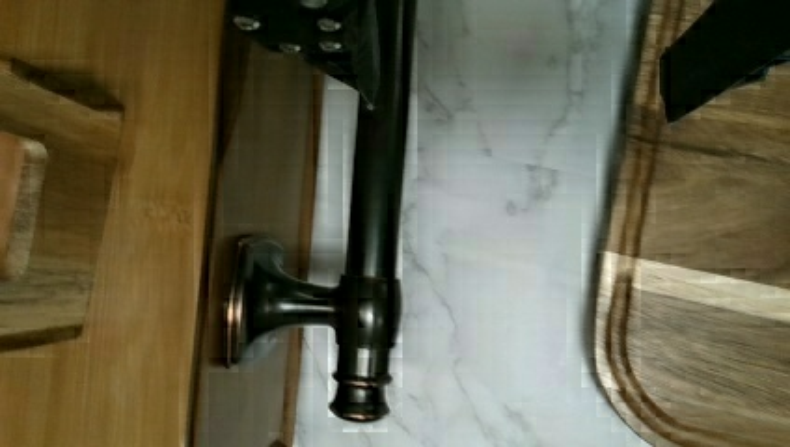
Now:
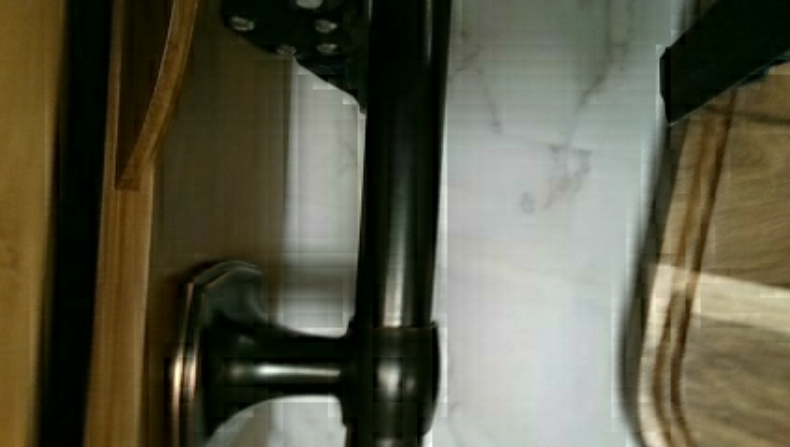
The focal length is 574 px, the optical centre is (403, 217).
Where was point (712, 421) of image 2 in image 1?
[651, 369]
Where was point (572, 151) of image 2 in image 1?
[544, 170]
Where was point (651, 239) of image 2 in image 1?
[603, 234]
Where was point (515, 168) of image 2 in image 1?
[501, 182]
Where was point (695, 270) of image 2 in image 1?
[634, 257]
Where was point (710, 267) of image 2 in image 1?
[645, 254]
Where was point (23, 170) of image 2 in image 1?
[194, 165]
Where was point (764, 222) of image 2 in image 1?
[685, 220]
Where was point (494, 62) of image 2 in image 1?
[485, 104]
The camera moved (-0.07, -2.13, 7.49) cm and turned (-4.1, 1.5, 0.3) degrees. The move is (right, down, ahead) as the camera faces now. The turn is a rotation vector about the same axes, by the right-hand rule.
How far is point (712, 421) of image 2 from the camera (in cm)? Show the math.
In image 1: (651, 369)
Lens distortion: small
Without the rotation = (651, 369) rotated by (4.1, -1.5, -0.3) degrees = (630, 323)
Shift in y = 323 − 421 = -98 px
Pixels from centre = 323 − 217 = 106 px
Depth = (focal length × move down − pixels from centre × move ahead) / shift = (574 × (-2.13) − 106 × 7.49) / (-98) = (-1222.62 − 793.94) / (-98) = -2016.56 / (-98) = 20.6 cm
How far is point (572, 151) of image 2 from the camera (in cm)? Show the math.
In image 1: (544, 170)
Lens distortion: small
Without the rotation = (544, 170) rotated by (4.1, -1.5, -0.3) degrees = (529, 128)
Shift in x = 529 − 572 = -43 px
Pixels from centre = 529 − 403 = 126 px
Depth = (focal length × move right − pixels from centre × move ahead) / shift = (574 × (-0.07) − 126 × 7.49) / (-43) = (-40.18 − 943.74) / (-43) = -983.92 / (-43) = 22.9 cm
